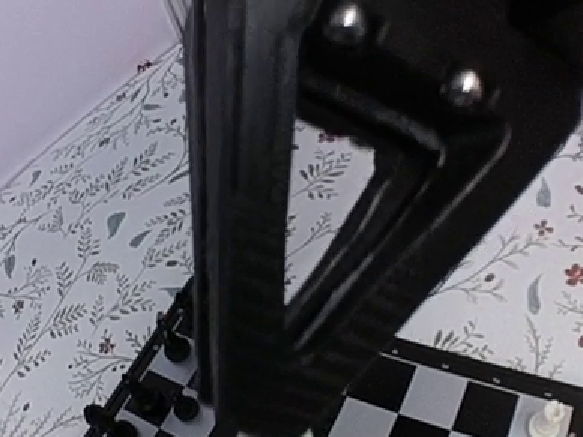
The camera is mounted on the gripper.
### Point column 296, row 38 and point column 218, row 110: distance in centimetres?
1.4 cm

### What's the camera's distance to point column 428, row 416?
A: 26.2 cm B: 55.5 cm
A

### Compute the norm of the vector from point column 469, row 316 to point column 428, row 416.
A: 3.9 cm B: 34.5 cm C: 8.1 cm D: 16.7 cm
C

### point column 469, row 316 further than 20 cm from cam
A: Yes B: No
A

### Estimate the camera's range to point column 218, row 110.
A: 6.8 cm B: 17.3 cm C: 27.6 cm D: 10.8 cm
A

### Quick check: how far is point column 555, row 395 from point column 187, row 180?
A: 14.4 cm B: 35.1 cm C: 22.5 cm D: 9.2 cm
B

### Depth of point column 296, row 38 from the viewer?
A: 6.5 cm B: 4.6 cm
A

